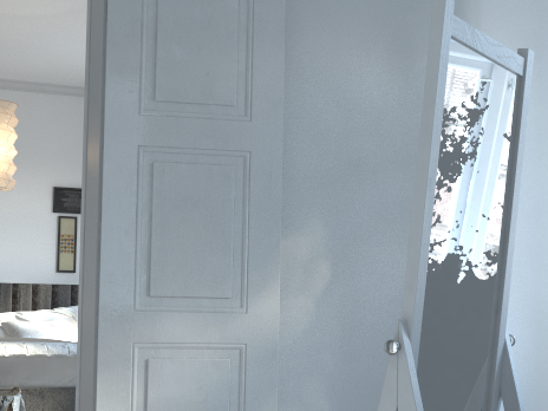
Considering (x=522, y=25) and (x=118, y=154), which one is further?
(x=522, y=25)

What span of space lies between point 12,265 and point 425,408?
7.65 m

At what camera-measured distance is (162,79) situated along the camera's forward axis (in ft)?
12.7

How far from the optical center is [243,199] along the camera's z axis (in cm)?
392

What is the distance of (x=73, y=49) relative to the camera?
804cm

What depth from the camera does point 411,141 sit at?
4376mm

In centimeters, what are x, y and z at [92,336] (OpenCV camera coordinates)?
(-67, 48, 384)

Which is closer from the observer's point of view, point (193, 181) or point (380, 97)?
point (193, 181)

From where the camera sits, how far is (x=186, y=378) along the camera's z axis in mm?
3805

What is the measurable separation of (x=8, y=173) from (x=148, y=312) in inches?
116

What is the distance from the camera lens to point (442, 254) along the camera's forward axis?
2015 mm

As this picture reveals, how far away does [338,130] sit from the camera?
4251 mm

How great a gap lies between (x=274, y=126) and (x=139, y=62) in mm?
552

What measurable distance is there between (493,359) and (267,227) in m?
1.74

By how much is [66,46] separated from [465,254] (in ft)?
20.7

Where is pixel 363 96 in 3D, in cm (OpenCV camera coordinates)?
(37, -45, 431)

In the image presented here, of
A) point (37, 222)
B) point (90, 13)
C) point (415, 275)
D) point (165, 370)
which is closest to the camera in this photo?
point (415, 275)

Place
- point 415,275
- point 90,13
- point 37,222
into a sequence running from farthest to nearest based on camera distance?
point 37,222
point 90,13
point 415,275

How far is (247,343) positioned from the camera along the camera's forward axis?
3.87 metres

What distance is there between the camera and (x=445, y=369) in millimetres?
2068

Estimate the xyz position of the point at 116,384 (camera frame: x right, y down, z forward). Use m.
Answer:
(-0.57, 0.64, 3.75)

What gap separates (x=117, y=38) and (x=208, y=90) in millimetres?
379
